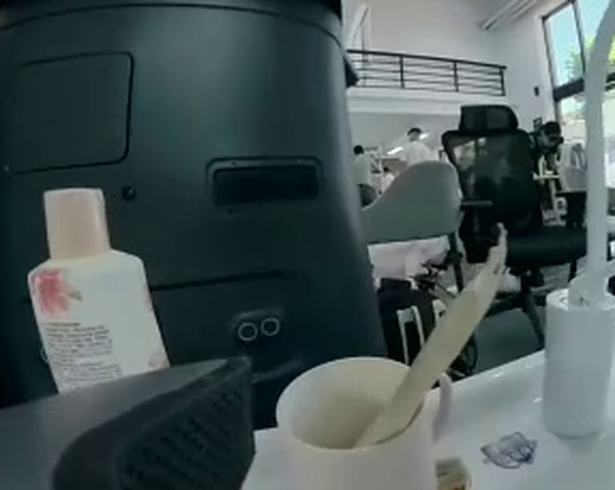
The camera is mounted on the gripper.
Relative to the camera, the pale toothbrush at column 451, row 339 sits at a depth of 12.1cm.
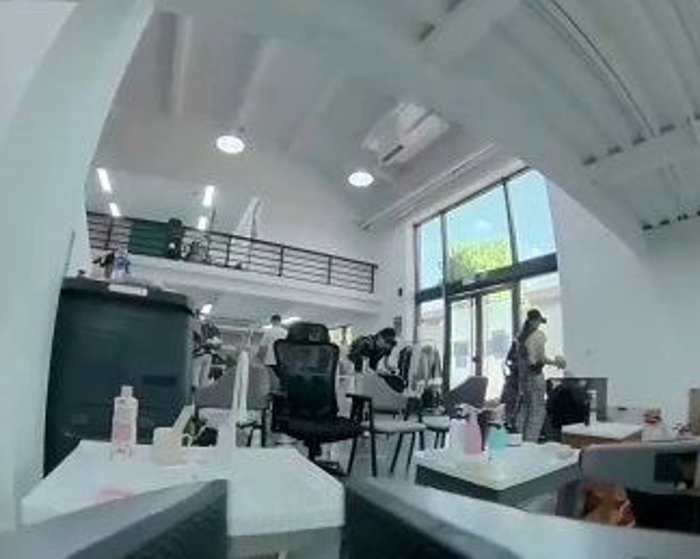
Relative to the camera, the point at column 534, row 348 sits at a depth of 304.4cm.
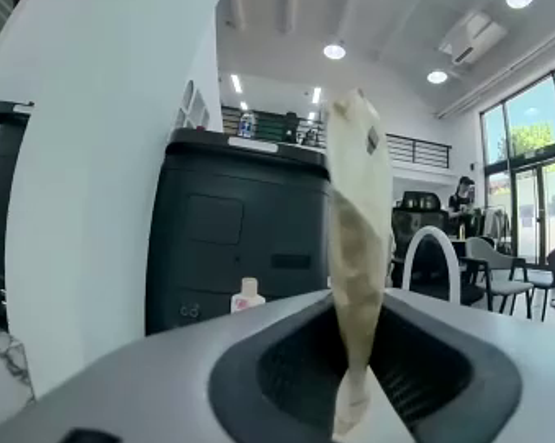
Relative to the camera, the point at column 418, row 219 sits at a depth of 167.7cm.
